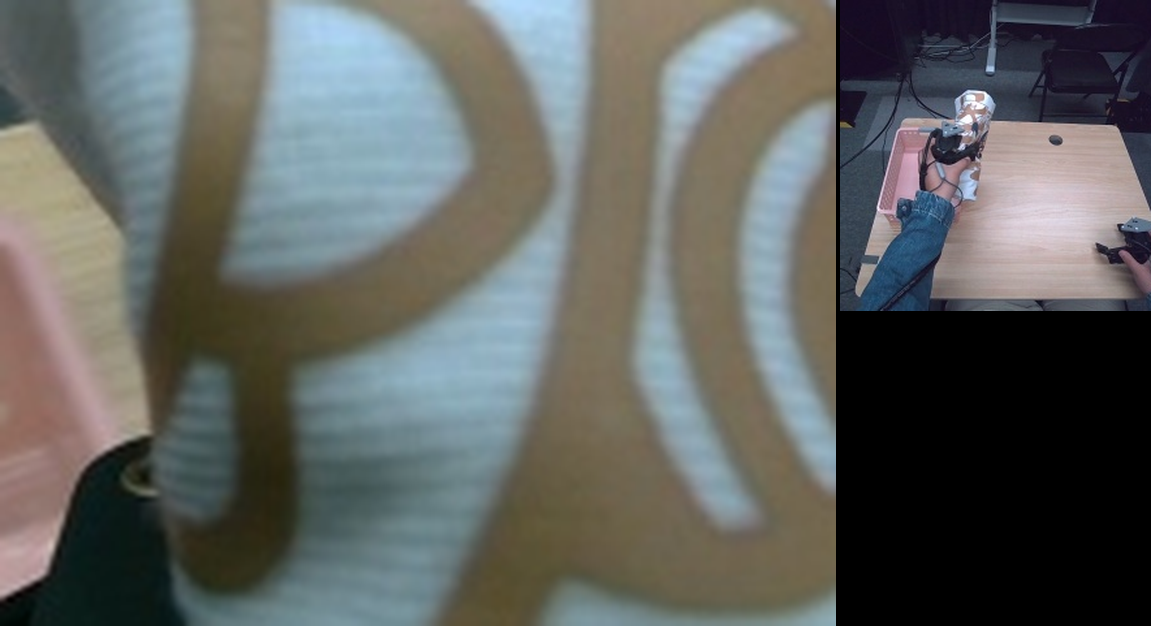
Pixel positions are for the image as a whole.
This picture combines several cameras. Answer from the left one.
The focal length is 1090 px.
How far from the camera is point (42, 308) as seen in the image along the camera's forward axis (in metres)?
0.242

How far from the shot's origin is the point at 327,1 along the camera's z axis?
0.053 metres

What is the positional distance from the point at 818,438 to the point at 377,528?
22 millimetres

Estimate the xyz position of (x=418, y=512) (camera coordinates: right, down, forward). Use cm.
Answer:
(0.0, 1.0, 5.3)

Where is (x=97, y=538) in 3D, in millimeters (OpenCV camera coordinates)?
(-23, 16, 81)

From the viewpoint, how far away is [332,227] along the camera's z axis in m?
0.053

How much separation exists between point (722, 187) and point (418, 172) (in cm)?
1.5

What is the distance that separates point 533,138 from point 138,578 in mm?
43

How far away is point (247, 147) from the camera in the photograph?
0.053 m

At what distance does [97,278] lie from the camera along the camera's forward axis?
357 mm

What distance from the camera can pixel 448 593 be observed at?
5.3 cm

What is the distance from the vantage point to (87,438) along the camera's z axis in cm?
23.8

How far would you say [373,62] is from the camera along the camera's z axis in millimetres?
53
